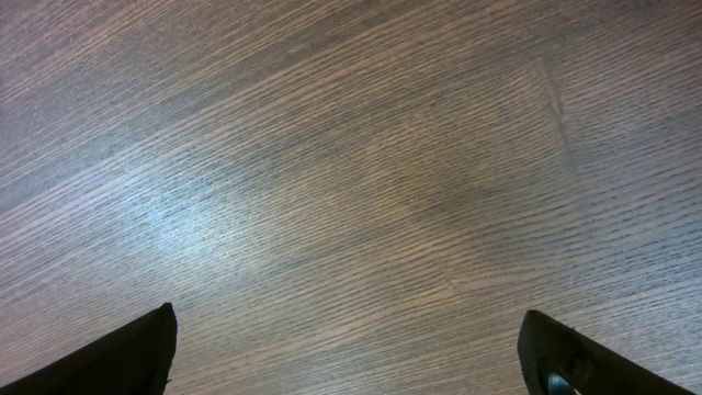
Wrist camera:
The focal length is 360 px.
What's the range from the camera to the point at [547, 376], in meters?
0.082 meters
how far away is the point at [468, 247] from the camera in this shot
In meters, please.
0.185 meters
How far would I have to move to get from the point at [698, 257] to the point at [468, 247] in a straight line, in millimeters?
108 millimeters
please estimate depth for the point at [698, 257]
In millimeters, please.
171 millimeters
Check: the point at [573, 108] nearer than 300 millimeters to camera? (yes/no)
Yes
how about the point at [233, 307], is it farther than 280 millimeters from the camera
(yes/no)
No
